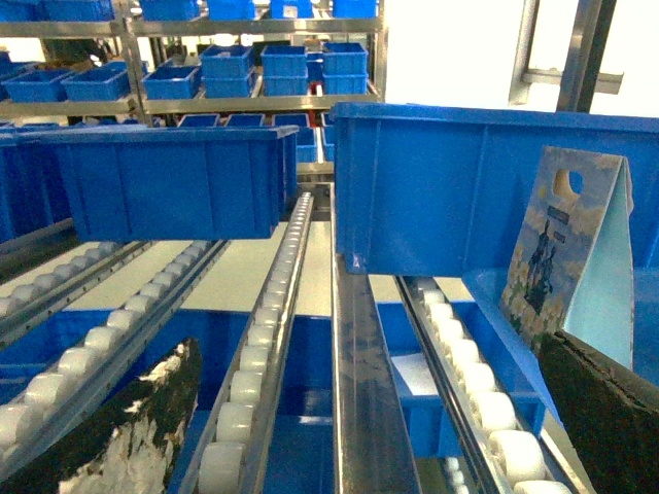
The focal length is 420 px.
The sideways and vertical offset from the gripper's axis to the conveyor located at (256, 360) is 0.075 m left and 0.176 m down.
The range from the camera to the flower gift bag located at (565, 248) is 0.286 m.
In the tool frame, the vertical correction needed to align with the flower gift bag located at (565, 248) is 0.070 m down.
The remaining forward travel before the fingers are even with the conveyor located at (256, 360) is 0.174 m.
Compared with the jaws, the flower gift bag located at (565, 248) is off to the right.
